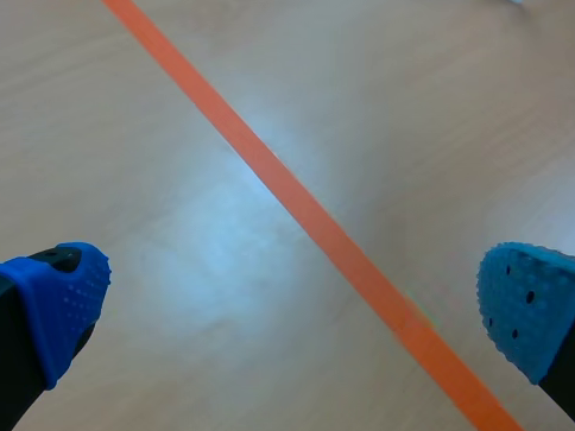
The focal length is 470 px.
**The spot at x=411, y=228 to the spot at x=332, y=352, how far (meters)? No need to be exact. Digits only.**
0.09

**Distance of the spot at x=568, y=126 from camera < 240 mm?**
no

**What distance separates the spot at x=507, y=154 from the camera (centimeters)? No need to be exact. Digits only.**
32

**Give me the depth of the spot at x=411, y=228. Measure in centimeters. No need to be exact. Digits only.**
29

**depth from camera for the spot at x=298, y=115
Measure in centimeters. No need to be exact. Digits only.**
32

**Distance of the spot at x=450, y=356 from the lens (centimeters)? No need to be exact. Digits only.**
25

